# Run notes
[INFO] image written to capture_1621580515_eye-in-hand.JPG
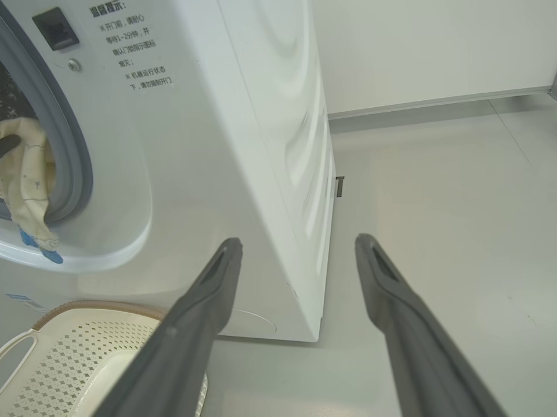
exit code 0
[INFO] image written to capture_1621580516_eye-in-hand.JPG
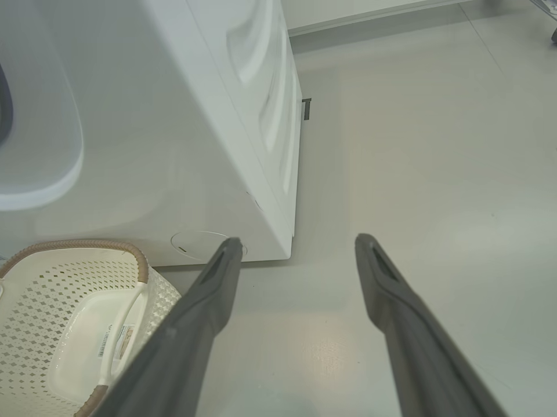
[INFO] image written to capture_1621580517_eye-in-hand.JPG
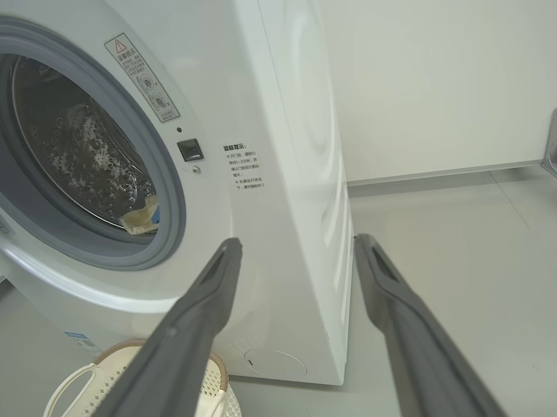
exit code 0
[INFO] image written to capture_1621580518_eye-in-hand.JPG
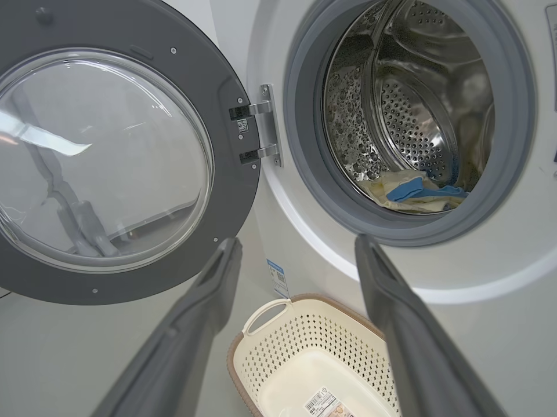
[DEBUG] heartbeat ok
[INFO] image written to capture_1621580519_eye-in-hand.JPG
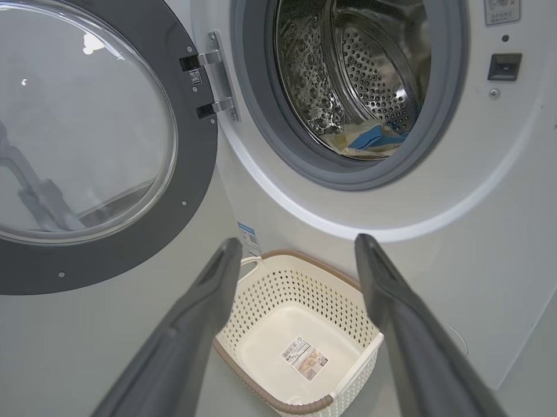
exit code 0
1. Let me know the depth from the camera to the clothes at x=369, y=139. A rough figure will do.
Maybe 52 centimeters.
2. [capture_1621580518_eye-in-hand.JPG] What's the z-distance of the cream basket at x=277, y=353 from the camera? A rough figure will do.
I'd estimate 58 centimeters.
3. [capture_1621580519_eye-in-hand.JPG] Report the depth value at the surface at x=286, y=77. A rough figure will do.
It's about 49 centimeters away.
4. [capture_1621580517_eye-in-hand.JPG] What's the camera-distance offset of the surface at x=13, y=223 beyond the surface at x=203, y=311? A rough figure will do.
It's 38 centimeters deeper.
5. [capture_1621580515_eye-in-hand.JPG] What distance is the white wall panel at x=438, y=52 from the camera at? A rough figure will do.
I'd estimate 66 centimeters.
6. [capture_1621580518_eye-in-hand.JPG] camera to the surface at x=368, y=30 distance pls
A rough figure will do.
Roughly 55 centimeters from the viewpoint.
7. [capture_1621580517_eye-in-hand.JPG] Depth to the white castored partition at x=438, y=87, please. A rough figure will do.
It's roughly 73 centimeters from the lens.
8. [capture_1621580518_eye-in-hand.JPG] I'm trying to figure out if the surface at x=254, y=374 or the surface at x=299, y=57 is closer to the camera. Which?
The surface at x=299, y=57 sits closer.
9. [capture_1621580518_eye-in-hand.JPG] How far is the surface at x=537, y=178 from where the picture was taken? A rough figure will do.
Close to 24 centimeters.
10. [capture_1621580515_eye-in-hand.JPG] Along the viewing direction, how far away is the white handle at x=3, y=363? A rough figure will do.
The white handle at x=3, y=363 sits about 43 centimeters away.
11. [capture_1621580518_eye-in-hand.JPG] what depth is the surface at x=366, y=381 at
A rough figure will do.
The depth is 52 centimeters.
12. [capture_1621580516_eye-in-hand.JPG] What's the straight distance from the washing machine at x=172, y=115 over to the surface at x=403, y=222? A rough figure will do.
~38 centimeters
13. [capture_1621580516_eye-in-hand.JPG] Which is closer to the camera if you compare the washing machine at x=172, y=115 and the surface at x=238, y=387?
The washing machine at x=172, y=115 is nearer.
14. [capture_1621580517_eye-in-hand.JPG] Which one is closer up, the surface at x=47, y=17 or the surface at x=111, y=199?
The surface at x=47, y=17 is closer to the camera.
